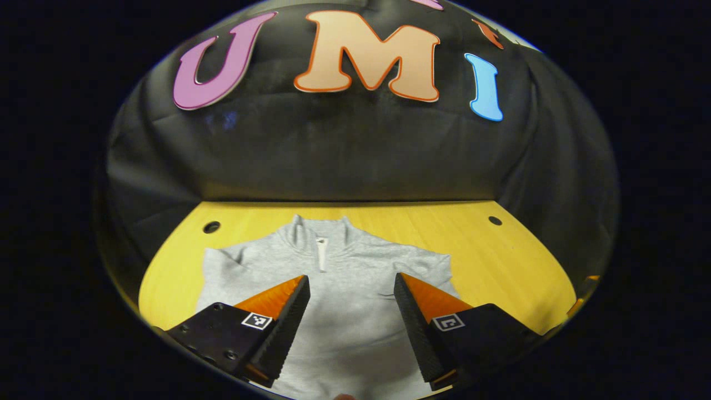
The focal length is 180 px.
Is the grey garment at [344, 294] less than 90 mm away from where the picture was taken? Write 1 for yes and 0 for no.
0
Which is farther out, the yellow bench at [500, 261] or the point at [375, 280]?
The yellow bench at [500, 261] sits farther back.
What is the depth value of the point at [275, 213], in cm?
Maybe 42.6 cm.
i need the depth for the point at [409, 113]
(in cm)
That's 34.2 cm.
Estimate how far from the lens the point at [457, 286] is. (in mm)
Approximately 250 mm.
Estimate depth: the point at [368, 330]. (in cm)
16.0 cm from the camera.
